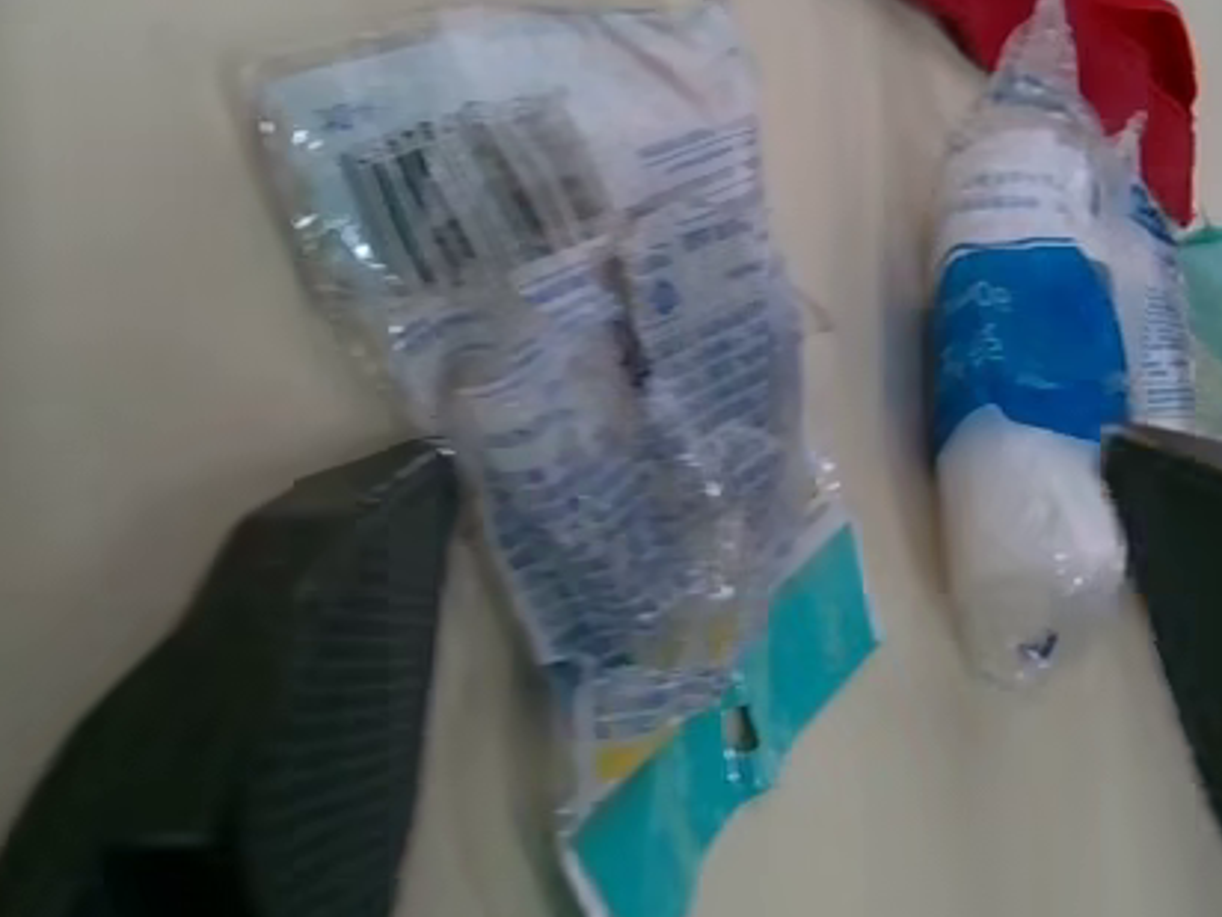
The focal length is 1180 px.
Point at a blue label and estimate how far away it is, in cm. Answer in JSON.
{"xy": [1024, 333], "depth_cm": 18.1}
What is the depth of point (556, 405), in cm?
11.0
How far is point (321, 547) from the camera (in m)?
0.081
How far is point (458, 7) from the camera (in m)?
0.115
